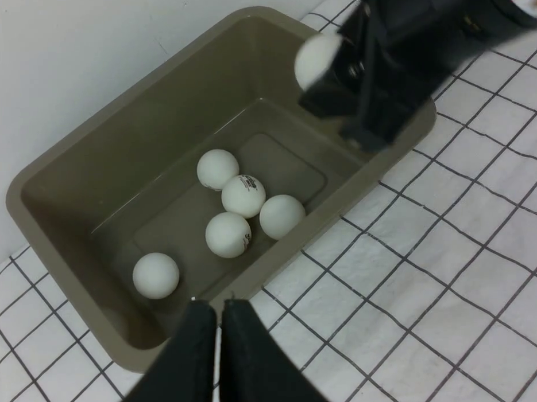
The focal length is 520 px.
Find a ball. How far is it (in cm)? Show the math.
Position in the image: (156, 268)
Edges: (132, 276), (178, 276)
Size in the image = 178 - 132 = 46 px
Real size ≈ 3.9 cm
Distance = focal length · real size / size in the image = 520 · 3.9 / 46 = 44.1 cm
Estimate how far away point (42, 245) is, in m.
0.41
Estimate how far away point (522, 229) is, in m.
0.41
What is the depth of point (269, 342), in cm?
9.5
